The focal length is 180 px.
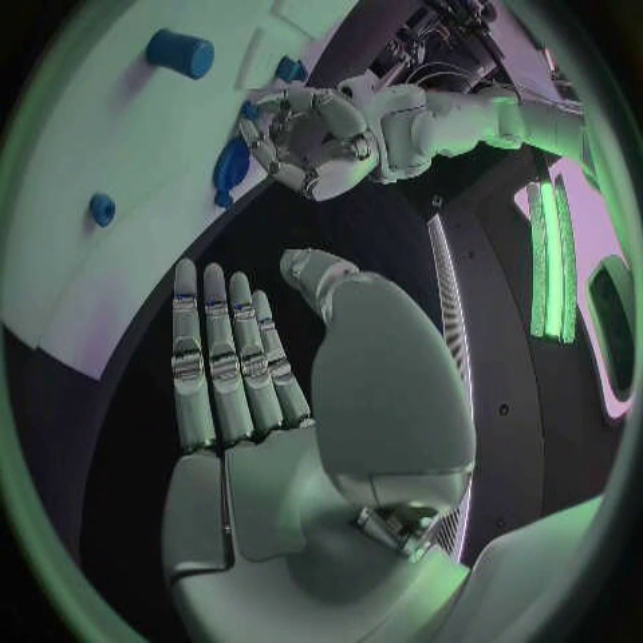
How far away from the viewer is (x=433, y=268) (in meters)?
2.08

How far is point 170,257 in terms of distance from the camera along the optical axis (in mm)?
171

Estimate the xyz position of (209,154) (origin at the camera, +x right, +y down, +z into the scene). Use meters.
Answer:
(-0.110, -0.137, 0.136)

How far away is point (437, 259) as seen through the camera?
7.143 ft

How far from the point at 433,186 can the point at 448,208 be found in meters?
0.35

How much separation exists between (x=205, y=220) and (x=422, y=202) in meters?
2.98

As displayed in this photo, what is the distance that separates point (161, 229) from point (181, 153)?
6.4cm

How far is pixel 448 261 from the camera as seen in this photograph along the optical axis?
6.589 ft

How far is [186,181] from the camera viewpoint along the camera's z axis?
129 millimetres

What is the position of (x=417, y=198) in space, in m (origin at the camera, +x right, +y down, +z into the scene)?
(1.499, -1.452, 2.200)

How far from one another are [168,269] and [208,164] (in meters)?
0.12

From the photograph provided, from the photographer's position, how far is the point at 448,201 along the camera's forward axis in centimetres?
204.5

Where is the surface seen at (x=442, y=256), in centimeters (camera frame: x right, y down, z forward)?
(176.8, -72.0, 209.8)

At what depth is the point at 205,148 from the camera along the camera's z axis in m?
0.12

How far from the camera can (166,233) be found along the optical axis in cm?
14.1

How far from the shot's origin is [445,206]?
2.12 meters
